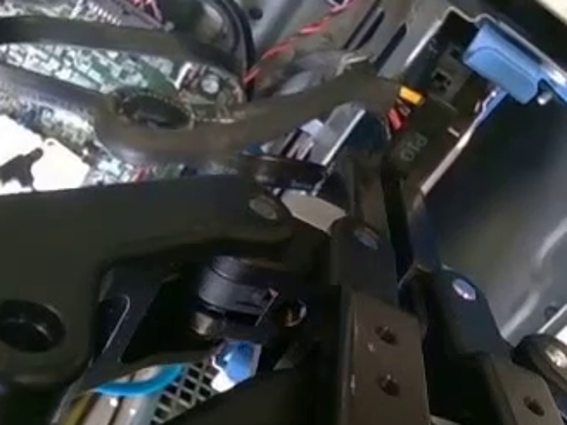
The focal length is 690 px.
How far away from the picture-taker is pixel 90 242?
90 mm

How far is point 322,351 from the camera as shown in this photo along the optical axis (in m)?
0.09

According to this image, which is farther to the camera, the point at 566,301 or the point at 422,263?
the point at 566,301

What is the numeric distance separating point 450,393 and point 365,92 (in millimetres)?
68

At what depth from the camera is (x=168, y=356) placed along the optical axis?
11.2 cm

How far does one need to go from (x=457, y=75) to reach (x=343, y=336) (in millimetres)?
81

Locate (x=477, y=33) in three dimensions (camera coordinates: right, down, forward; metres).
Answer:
(0.041, -0.037, 0.140)

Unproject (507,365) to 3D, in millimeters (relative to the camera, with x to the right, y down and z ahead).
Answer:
(33, 23, 98)

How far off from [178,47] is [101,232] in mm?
209

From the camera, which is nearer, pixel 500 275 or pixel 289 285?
pixel 289 285

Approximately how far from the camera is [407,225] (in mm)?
135

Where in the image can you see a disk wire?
(408,101)

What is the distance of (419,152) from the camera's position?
6.06 inches

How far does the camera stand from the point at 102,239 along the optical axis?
0.09 m

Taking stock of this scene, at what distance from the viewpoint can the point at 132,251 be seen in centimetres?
9.2

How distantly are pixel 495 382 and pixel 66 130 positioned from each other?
0.849ft

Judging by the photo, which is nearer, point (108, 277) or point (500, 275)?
point (108, 277)

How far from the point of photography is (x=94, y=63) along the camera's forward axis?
29.6 centimetres
